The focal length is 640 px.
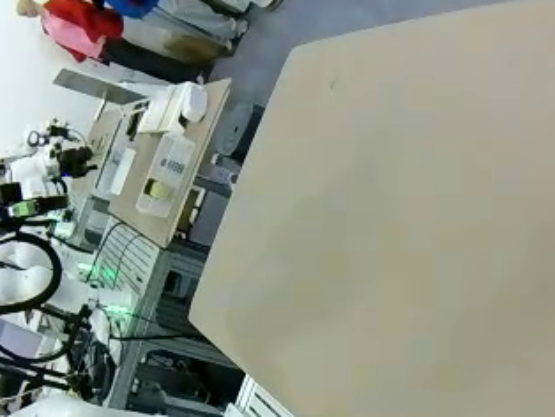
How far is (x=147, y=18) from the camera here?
193.63 inches

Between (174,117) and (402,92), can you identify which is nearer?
(402,92)

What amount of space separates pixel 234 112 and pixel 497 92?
1.596m

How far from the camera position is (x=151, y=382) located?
239.3cm

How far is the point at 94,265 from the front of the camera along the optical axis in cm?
287.3

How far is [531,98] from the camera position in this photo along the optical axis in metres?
0.656

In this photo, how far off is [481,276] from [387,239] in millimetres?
178

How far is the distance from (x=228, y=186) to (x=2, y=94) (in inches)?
138.84

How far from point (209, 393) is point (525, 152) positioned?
85.98 inches

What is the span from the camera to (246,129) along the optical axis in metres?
2.326

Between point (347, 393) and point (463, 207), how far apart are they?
0.262 m

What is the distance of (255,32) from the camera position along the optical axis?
15.297ft

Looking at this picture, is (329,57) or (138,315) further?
(138,315)

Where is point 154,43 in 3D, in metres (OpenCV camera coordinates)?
(-1.075, -1.438, 5.379)

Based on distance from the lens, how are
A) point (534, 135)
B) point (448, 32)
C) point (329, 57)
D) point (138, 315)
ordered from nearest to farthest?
point (534, 135) → point (448, 32) → point (329, 57) → point (138, 315)

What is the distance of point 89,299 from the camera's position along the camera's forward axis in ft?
7.216

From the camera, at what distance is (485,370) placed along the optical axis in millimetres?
576

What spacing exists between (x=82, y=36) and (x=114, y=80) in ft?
1.887

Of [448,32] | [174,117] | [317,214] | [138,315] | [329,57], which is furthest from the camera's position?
[174,117]

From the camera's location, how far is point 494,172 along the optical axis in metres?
0.666

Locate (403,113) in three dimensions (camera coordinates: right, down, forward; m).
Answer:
(0.171, -0.132, 0.862)

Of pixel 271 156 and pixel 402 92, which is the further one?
pixel 271 156

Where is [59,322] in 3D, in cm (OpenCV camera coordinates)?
(-85.7, 42.2, 237.1)
